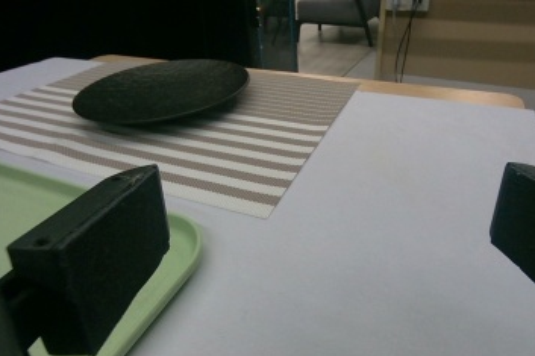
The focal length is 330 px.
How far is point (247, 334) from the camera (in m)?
0.17
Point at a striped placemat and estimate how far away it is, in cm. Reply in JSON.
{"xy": [229, 155], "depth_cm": 31.4}
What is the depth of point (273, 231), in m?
0.23
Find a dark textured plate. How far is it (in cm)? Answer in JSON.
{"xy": [162, 91], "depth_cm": 43.4}
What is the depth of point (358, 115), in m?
0.38
